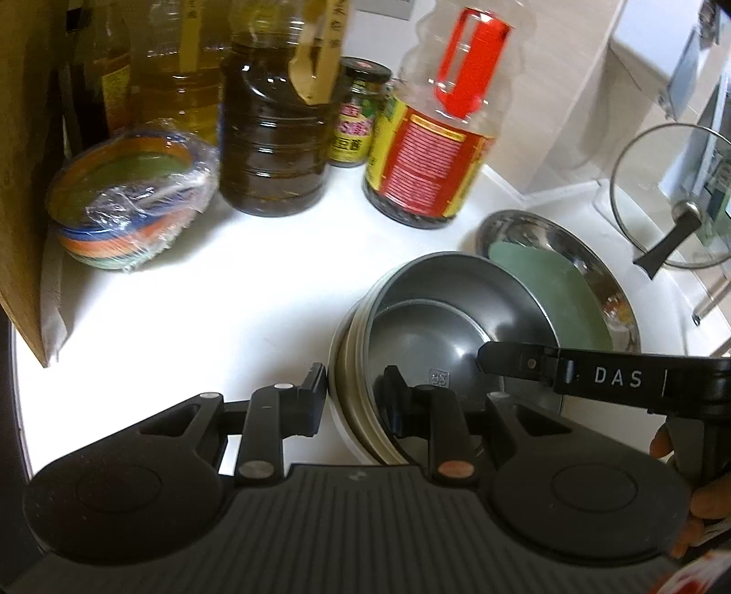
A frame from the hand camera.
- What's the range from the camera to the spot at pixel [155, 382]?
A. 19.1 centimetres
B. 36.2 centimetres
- A
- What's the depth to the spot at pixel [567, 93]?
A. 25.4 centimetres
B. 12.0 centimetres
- A
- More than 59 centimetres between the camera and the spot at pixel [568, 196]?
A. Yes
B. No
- B
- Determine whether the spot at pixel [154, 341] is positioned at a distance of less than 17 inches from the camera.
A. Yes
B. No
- A
